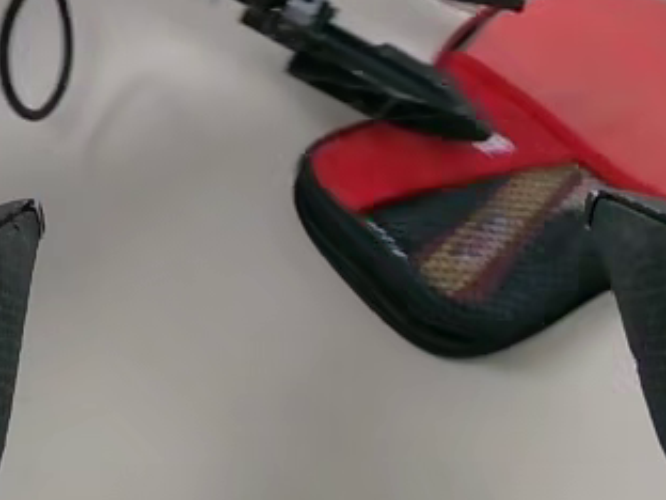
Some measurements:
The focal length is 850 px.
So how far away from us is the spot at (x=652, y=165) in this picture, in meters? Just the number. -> 0.399
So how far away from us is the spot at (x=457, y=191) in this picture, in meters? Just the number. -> 0.373
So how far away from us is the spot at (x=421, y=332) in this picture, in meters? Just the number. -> 0.344
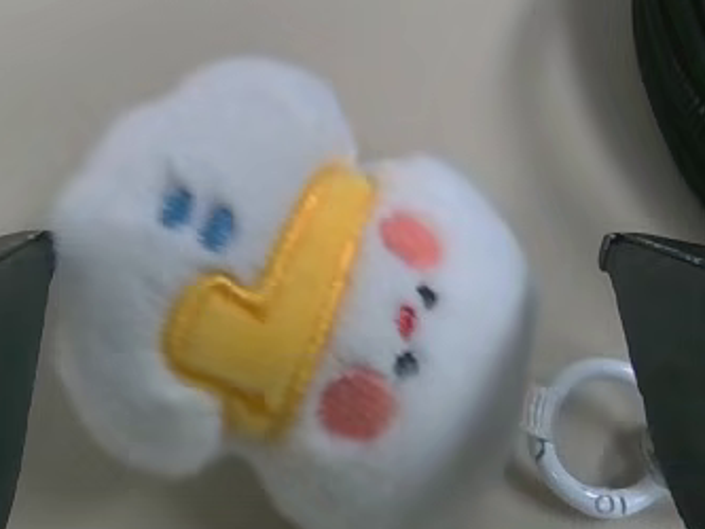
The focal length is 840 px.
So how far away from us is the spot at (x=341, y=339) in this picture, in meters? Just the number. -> 0.098
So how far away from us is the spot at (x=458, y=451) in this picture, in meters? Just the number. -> 0.105
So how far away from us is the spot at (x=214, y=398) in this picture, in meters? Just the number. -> 0.096
